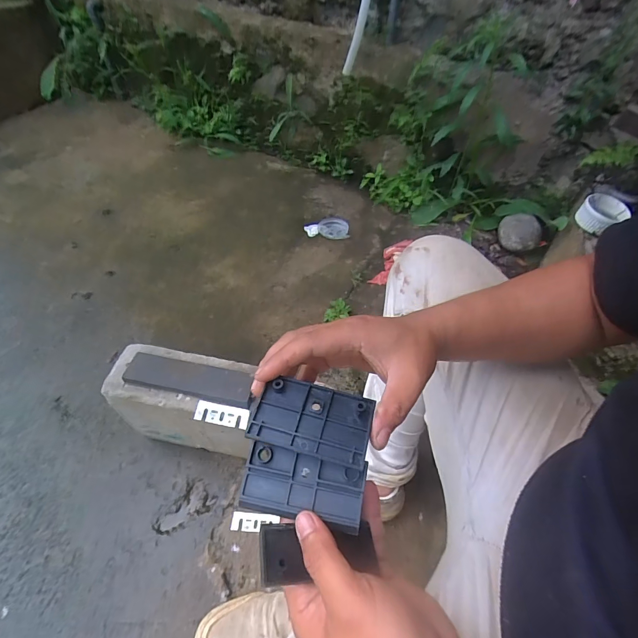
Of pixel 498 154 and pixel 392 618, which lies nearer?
pixel 392 618

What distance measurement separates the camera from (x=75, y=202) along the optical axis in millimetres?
1118

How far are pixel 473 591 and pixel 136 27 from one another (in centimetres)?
174.8

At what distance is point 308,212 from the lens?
1.140 metres

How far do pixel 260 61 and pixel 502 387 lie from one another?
4.067ft

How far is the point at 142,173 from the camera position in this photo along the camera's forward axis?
1230mm

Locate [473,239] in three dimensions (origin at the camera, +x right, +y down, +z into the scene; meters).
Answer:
(0.461, -0.237, 1.073)

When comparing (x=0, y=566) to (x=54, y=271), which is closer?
(x=0, y=566)

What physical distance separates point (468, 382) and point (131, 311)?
789 millimetres

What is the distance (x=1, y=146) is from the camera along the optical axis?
4.244ft

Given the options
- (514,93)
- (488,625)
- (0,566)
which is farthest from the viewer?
(514,93)

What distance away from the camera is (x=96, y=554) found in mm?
596

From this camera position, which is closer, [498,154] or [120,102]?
[498,154]

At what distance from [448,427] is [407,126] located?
92.8cm

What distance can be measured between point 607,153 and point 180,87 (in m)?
1.363

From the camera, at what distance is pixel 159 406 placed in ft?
1.835

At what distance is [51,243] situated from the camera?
1024 millimetres

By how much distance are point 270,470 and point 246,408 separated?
11.99 inches

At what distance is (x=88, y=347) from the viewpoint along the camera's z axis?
2.676 feet

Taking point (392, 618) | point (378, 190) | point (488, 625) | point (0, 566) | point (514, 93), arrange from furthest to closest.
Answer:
point (378, 190), point (514, 93), point (0, 566), point (488, 625), point (392, 618)

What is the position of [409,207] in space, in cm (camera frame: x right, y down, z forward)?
(28.2, -34.9, 112.5)

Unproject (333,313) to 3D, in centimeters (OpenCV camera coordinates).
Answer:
(3.6, -1.3, 89.1)

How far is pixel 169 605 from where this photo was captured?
1.853ft
